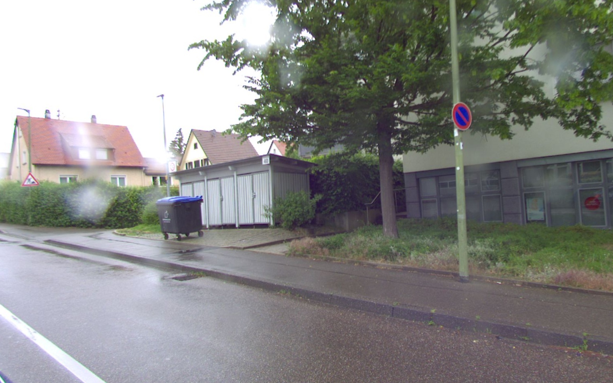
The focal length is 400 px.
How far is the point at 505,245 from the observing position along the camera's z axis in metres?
7.53

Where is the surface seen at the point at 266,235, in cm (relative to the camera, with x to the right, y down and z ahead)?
(-116, 126, 1187)

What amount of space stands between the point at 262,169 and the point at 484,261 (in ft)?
26.1

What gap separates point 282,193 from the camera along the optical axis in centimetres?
1305

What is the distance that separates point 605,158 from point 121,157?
4486cm

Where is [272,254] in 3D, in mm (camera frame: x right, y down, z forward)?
(-779, 1409, 9363)

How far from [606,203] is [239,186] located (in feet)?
35.0

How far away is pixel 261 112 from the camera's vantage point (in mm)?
9021

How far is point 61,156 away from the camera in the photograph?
40.7m

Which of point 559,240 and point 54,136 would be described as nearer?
point 559,240

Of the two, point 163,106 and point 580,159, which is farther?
point 163,106

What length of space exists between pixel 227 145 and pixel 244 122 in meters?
48.3

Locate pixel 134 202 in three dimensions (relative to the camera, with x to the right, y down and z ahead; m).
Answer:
(-9.60, 0.59, 23.05)

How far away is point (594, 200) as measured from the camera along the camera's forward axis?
1000 centimetres

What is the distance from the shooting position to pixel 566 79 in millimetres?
6020

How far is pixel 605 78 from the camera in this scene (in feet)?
19.6

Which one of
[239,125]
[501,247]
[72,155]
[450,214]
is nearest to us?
[501,247]

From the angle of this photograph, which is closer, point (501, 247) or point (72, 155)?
point (501, 247)

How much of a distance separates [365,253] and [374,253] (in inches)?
9.4

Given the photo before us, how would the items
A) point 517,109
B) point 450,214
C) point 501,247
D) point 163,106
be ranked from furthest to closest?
1. point 163,106
2. point 450,214
3. point 517,109
4. point 501,247

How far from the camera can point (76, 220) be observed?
2167cm

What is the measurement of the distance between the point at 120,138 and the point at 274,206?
4061 centimetres

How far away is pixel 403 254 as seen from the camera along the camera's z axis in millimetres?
7482
